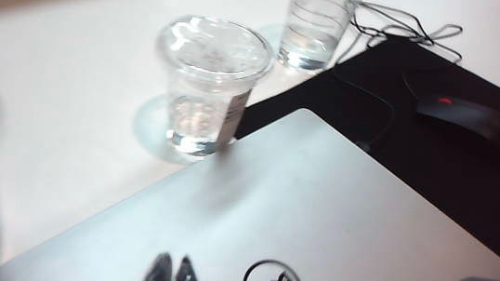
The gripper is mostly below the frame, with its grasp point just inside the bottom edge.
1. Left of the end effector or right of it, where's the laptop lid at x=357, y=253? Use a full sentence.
With respect to the fingers, the laptop lid at x=357, y=253 is located on the right.
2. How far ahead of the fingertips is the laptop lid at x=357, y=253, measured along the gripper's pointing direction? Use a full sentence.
Measured along the approach axis, the fingertips are short of the laptop lid at x=357, y=253 by 15.2 centimeters.
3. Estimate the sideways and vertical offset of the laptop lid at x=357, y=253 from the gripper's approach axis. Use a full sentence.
The in-plane displacement from the gripper axis to the laptop lid at x=357, y=253 amounts to 11.0 centimeters right and 16.3 centimeters down.
